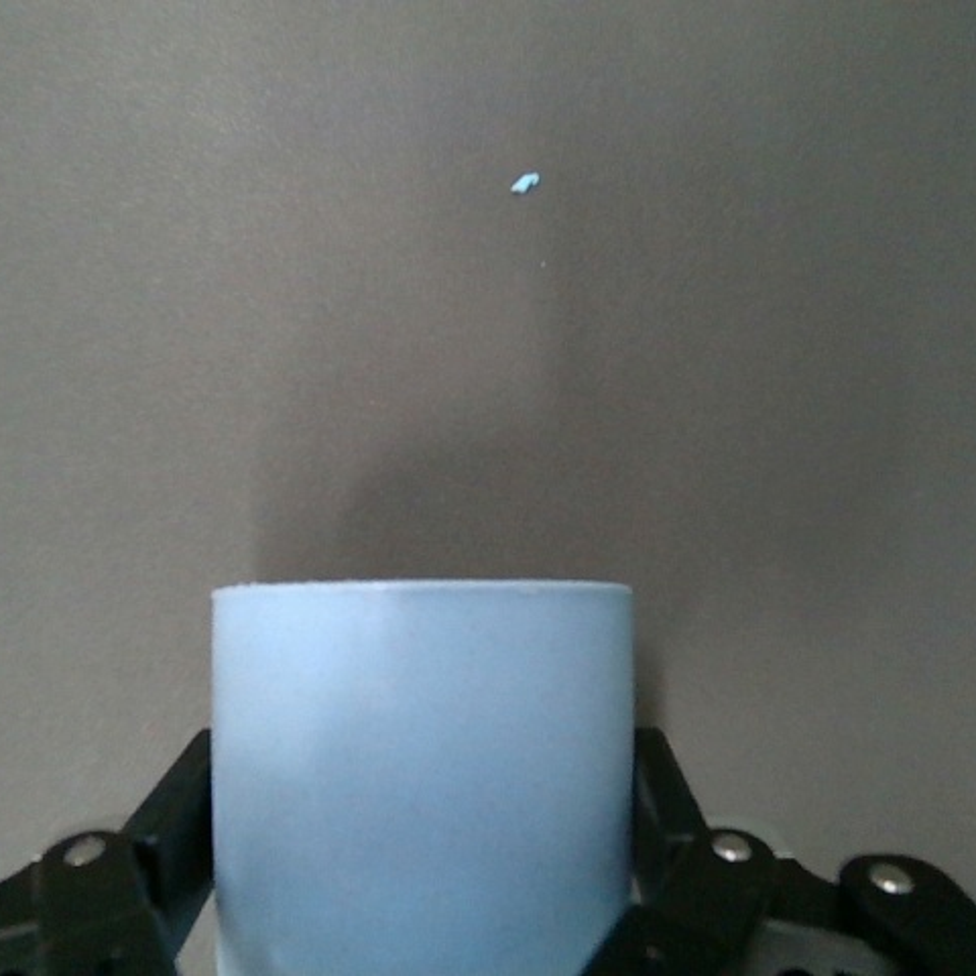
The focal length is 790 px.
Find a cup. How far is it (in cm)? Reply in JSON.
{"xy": [423, 737], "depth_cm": 11.5}
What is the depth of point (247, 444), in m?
0.192
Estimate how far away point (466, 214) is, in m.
0.197
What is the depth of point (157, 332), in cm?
19.3
